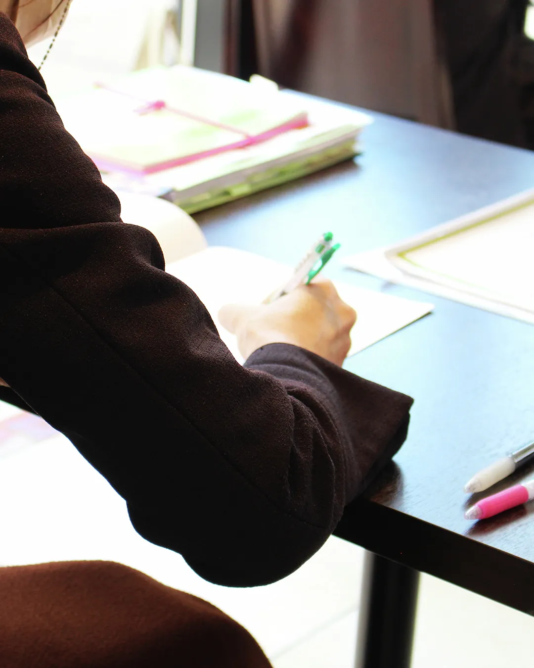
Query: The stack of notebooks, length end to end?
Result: Roughly 0.28 m.
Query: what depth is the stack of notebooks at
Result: Roughly 1.42 m.
